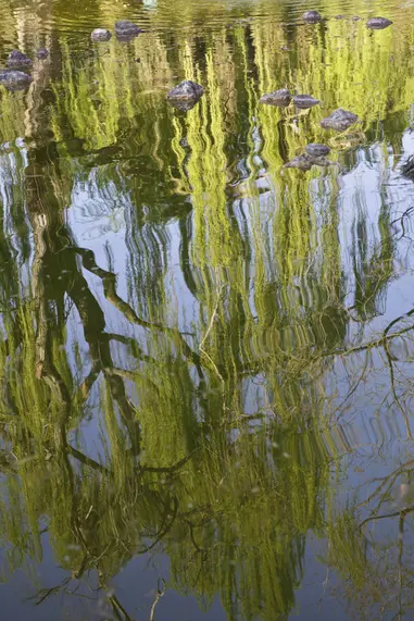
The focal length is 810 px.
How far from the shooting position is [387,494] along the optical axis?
2217 mm

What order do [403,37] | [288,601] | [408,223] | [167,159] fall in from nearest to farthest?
[288,601], [408,223], [167,159], [403,37]

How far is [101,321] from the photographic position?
3145 mm

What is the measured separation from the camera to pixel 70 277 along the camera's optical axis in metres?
3.52

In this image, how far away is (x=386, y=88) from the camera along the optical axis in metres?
6.07

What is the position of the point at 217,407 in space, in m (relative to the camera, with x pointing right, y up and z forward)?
(0.03, -0.31, 2.62)

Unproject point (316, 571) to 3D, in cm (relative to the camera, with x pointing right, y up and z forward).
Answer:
(27, -64, 199)

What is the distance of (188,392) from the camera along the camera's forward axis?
271cm

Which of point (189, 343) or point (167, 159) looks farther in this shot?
point (167, 159)

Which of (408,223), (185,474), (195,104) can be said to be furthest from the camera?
(195,104)

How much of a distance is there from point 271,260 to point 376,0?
288 inches

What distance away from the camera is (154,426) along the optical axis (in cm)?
256

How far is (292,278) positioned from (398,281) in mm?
431

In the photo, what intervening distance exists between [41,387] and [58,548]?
0.76m

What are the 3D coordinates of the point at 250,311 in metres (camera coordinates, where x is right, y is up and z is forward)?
(0.17, 0.00, 3.17)

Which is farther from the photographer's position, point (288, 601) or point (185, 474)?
point (185, 474)

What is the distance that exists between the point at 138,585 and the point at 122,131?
392 centimetres

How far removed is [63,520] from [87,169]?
2902 millimetres

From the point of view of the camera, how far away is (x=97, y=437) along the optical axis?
251cm

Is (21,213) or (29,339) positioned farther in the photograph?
(21,213)

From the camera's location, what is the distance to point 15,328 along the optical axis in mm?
3121

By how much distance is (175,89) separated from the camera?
20.1 ft

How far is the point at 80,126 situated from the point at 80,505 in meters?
3.73
